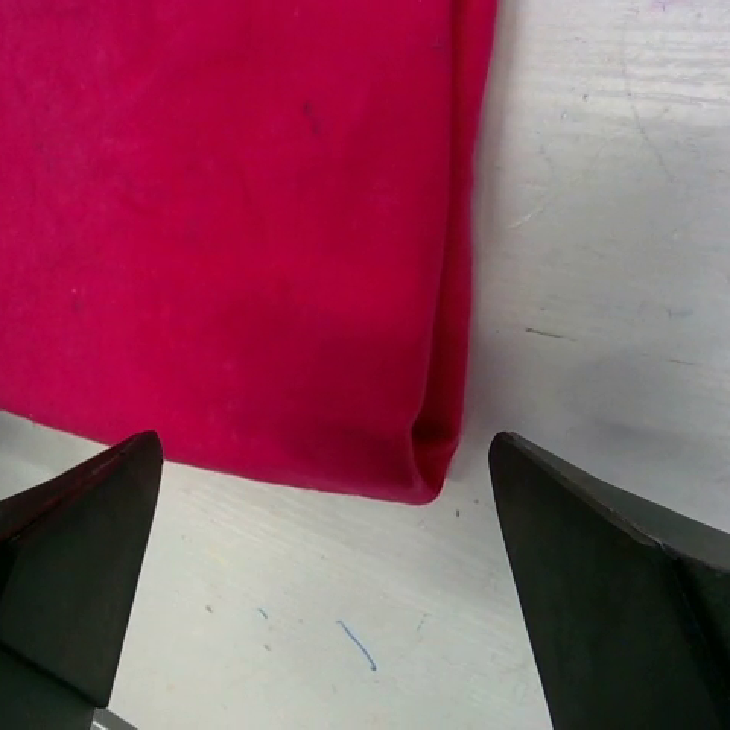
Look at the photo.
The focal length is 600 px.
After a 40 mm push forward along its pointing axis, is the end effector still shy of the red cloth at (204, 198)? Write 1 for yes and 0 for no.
1
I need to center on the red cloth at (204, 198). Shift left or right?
Left
